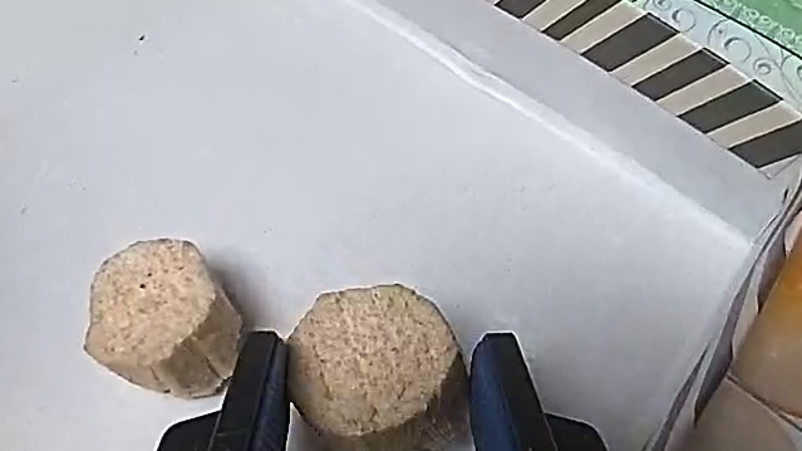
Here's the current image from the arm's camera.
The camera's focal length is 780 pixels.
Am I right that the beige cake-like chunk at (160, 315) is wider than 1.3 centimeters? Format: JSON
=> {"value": true}
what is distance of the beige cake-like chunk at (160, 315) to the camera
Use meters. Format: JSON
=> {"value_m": 0.129}
